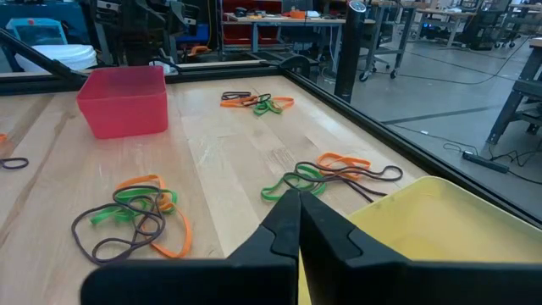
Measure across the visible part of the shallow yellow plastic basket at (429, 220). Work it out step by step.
True size ≈ 13.7 cm
Edge pixels: (349, 216), (523, 221)
Apparent size = sqrt((523 - 349)^2 + (221 - 216)^2) = 174 px
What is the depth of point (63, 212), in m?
0.291
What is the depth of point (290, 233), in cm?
7.0
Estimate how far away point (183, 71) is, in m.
0.728
